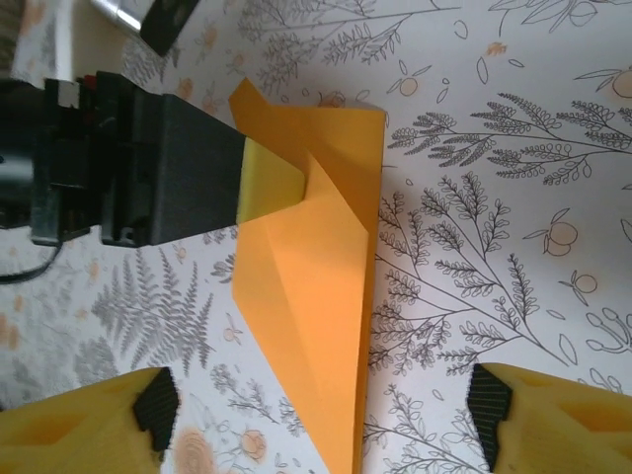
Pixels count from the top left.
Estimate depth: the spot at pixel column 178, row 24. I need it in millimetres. around 188 mm
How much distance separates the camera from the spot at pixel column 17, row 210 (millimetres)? around 163 mm
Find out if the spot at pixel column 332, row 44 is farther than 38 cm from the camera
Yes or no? no
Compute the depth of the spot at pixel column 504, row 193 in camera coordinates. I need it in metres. around 0.163 m
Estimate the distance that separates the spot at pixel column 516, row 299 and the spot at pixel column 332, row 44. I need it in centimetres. around 16.8 cm
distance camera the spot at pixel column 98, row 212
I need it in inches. around 6.3 in
